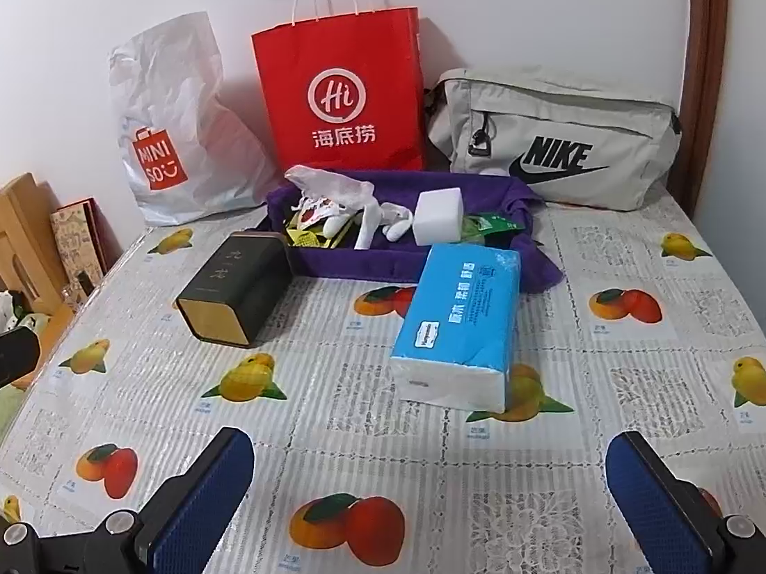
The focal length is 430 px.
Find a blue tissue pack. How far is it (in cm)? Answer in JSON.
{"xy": [460, 319], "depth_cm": 34.1}
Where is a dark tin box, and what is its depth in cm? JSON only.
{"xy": [234, 291], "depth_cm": 38.3}
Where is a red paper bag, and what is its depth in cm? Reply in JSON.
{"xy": [342, 96], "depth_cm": 55.3}
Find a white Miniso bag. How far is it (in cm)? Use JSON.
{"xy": [172, 138], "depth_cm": 49.3}
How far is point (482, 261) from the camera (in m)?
0.396
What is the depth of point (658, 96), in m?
0.499
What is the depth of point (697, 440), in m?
0.299
